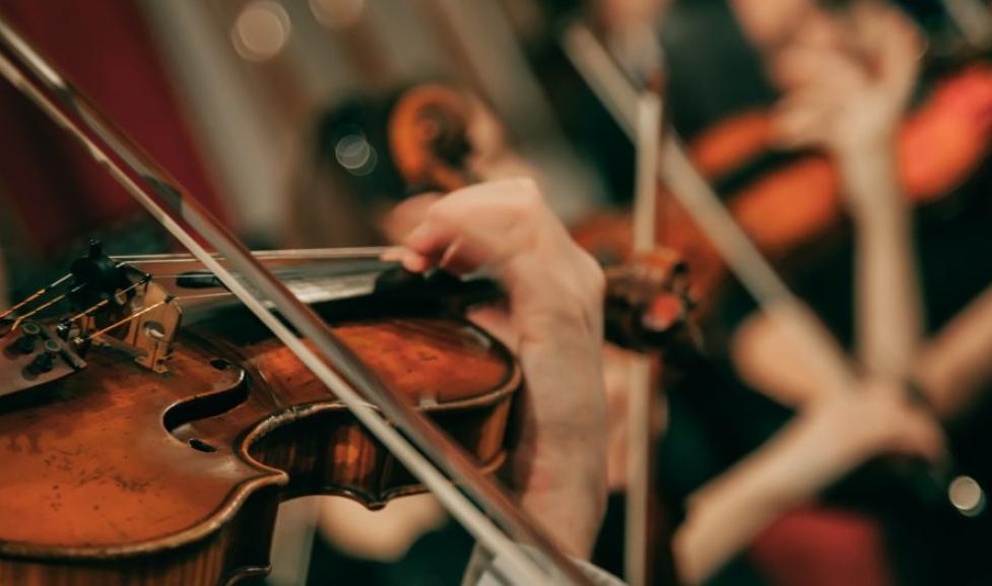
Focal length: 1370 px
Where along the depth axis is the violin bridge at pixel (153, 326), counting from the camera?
Around 508mm.
